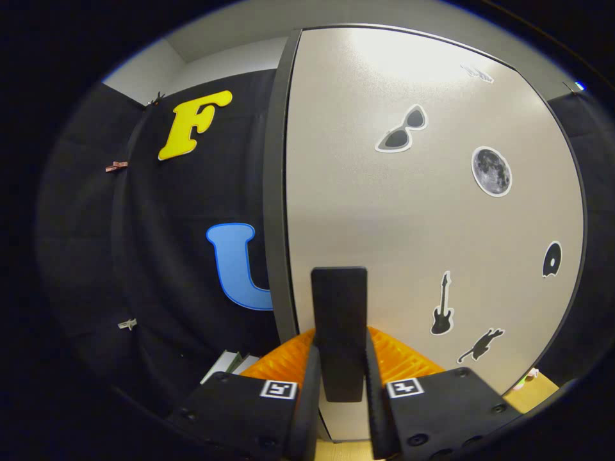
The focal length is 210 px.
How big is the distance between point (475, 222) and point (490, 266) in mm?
50

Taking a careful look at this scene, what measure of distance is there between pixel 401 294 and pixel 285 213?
0.11m

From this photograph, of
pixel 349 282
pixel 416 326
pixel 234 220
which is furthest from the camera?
pixel 234 220

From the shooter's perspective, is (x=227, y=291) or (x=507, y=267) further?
(x=227, y=291)

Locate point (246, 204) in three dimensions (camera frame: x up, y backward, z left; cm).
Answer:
(8.1, -54.6, 16.9)

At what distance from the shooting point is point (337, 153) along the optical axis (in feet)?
0.47

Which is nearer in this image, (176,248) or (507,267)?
(507,267)

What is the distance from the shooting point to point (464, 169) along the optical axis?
0.402ft

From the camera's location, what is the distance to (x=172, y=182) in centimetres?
55.8

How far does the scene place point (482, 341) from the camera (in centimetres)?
12.1

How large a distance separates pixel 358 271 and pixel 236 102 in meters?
0.78

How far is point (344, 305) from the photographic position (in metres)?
0.11

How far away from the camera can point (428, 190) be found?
0.13 metres

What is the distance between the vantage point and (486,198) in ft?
0.39

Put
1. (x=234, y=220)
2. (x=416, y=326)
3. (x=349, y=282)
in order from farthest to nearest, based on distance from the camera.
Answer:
(x=234, y=220)
(x=416, y=326)
(x=349, y=282)

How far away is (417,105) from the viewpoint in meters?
0.13

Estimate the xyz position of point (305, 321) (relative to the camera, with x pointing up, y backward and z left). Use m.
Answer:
(-0.081, -0.147, 0.004)

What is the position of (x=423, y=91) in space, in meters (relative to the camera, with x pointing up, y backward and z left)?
(0.150, -0.124, -0.100)

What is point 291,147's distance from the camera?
148 millimetres

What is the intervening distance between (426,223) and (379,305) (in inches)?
3.13

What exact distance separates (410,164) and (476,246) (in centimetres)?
9.5

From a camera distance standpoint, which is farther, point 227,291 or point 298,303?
point 227,291

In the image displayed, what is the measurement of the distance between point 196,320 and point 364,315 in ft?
2.31
